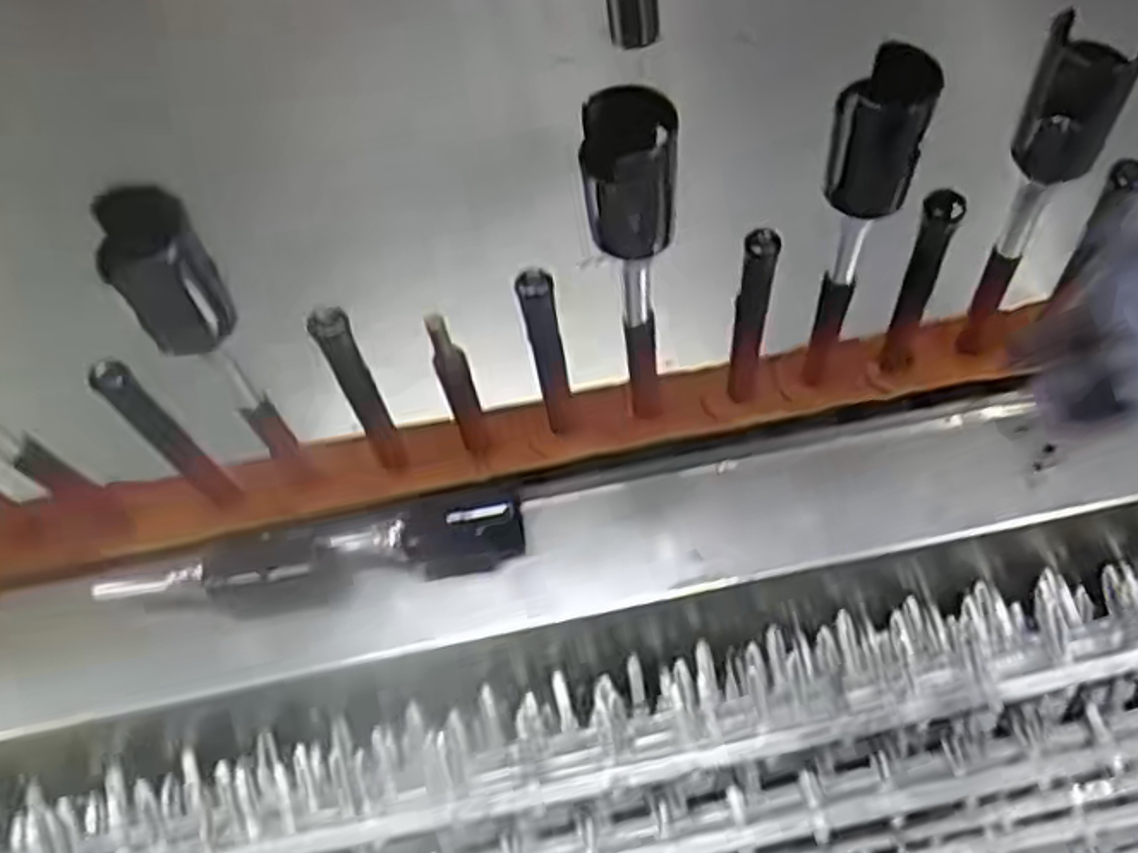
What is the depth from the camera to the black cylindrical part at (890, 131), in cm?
44.4
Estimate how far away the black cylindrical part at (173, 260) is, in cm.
42.0
